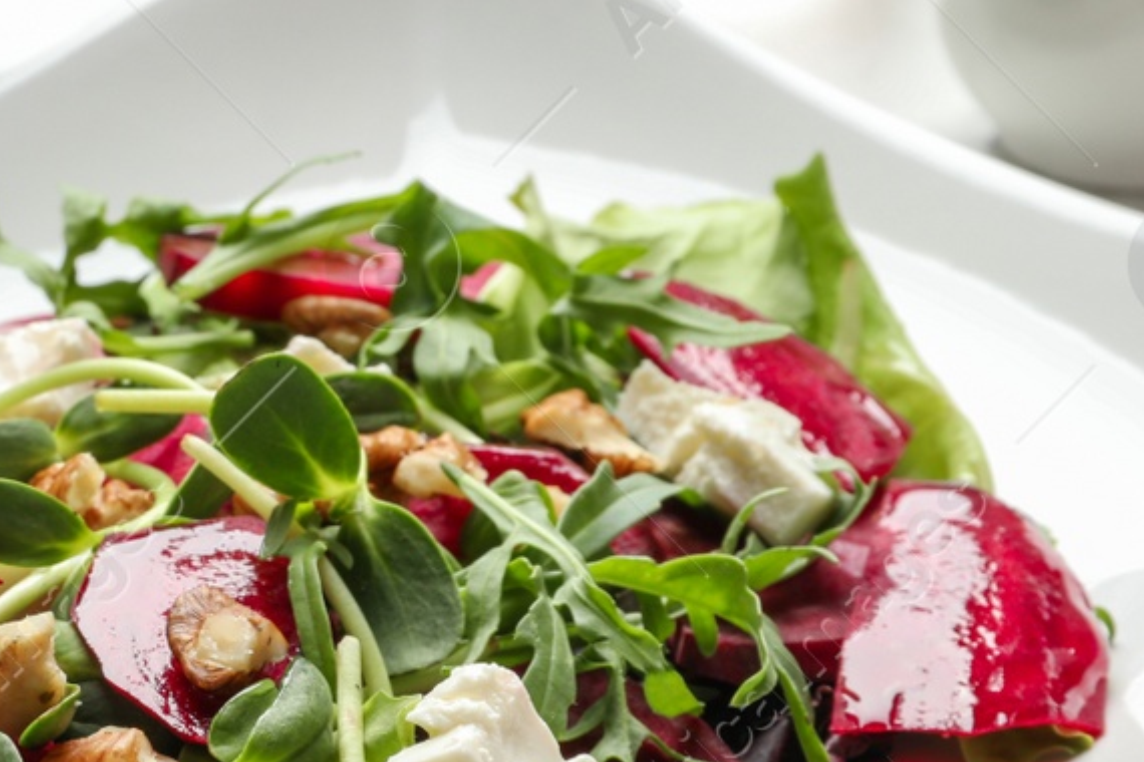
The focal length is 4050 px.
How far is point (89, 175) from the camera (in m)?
0.57
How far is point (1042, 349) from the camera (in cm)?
52.2
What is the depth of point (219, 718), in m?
0.43
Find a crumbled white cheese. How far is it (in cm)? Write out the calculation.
Pixel: (729, 452)
Edge pixels: (627, 388), (827, 512)
Span in the image = sqrt((827 - 627)^2 + (512 - 388)^2) = 235 px
Actual span: about 2.8 cm
Distance from the camera = focal length * actual span / span in the image = 4050 * 2.8 / 235 = 48.3 cm
